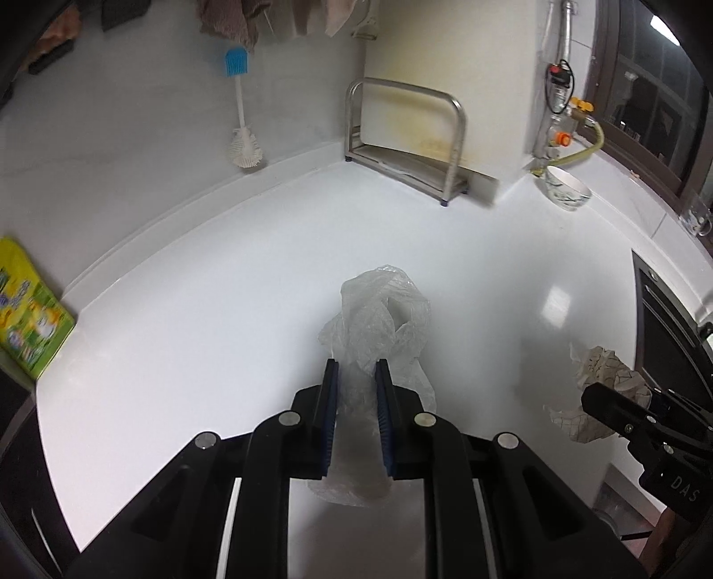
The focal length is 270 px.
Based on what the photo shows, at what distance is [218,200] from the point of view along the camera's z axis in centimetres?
33.9

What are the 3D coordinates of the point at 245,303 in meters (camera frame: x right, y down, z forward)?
(-0.111, 0.005, 0.256)

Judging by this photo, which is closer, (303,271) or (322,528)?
(322,528)

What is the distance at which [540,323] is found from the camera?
0.251 meters

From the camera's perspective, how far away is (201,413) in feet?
0.604

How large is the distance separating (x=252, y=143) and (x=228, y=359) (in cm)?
28.6

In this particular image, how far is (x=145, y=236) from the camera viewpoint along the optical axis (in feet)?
0.913

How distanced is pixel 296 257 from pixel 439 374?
0.635 ft

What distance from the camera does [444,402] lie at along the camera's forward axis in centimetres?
20.1

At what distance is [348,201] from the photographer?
0.372 meters

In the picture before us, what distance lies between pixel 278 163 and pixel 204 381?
334mm

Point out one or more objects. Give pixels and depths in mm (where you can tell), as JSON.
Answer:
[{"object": "white desk", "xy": [222, 311], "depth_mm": 248}, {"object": "bag", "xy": [379, 321], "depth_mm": 120}, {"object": "steel rack", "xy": [401, 142], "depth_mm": 368}, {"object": "bottle brush", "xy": [243, 133], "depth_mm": 296}, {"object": "yellow-green packet", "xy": [26, 311]}]

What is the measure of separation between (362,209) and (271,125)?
0.620 feet

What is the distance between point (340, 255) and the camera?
30.2 cm

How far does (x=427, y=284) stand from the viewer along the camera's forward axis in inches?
10.98

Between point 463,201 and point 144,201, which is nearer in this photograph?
point 144,201

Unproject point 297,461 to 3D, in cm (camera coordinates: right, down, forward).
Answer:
(-1.7, 4.6, 6.6)

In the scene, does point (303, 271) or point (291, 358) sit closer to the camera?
point (291, 358)
